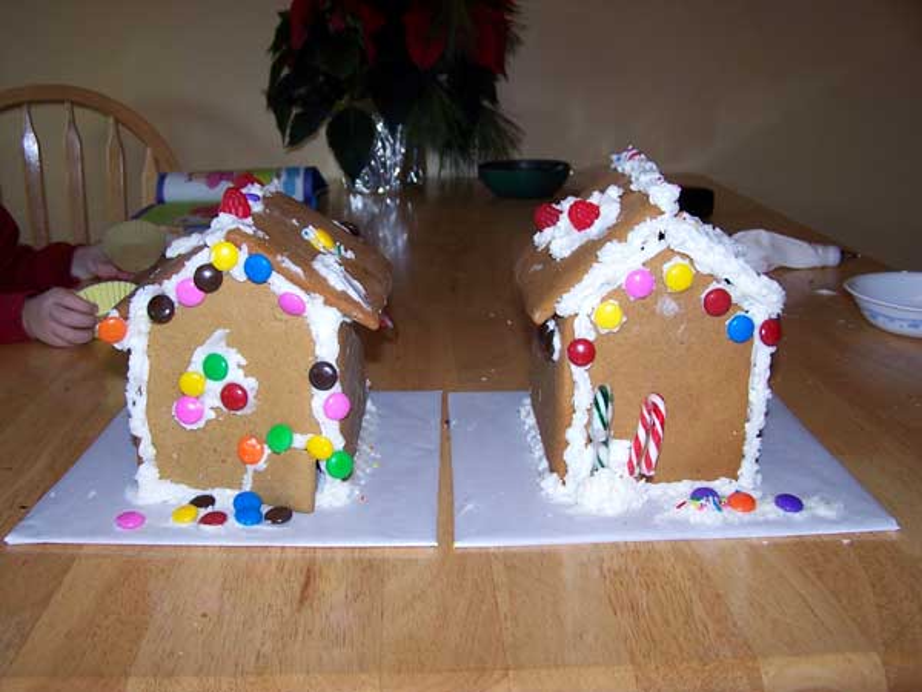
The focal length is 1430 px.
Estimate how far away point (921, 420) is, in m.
0.809
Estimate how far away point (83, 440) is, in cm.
78.7
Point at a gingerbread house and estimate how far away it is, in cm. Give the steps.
Pixel: (644, 334)
Edge pixels: (613, 159), (687, 479)
Apparent size = √((687 − 613)² + (479 − 159)²) = 328 px
Actual size ≈ 16.4 cm
Distance = focal length × actual size ÷ apparent size = 1430 × 16.4 ÷ 328 = 71.5 cm
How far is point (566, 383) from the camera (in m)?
0.713
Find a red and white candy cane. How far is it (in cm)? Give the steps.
Pixel: (647, 437)
Edge pixels: (635, 475), (658, 394)
Apparent size = √((658 − 635)² + (475 − 394)²) = 84 px
Actual size ≈ 4.3 cm
Distance = focal length × actual size ÷ apparent size = 1430 × 4.3 ÷ 84 = 73.2 cm
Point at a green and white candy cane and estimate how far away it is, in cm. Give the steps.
Pixel: (601, 426)
Edge pixels: (593, 472), (603, 385)
Apparent size = √((603 − 593)² + (472 − 385)²) = 88 px
Actual size ≈ 4.4 cm
Distance = focal length × actual size ÷ apparent size = 1430 × 4.4 ÷ 88 = 71.5 cm
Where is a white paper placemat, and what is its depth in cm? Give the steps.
Pixel: (547, 522)
Edge pixels: (455, 479), (895, 522)
Apparent size = √((895 − 455)² + (522 − 479)²) = 442 px
Actual size ≈ 22.6 cm
Distance = focal length × actual size ÷ apparent size = 1430 × 22.6 ÷ 442 = 73.1 cm
